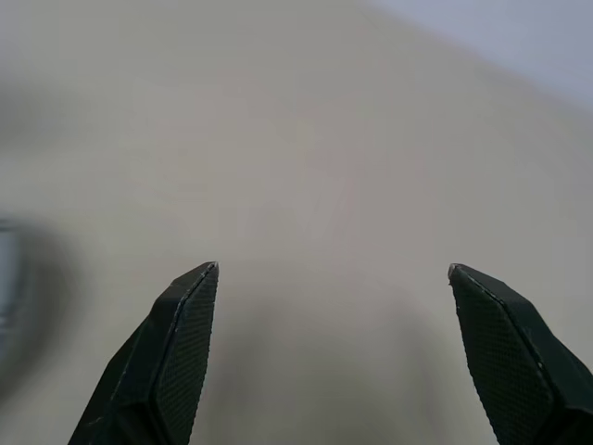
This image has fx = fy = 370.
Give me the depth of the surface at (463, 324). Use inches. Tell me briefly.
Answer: Looks like 3.7 in.
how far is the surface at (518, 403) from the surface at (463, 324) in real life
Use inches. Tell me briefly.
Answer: About 1.0 in, straight-line.
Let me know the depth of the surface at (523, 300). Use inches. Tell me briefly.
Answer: The camera is 3.1 in from the surface at (523, 300).
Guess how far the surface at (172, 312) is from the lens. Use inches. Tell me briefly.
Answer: Its depth is about 2.9 in.
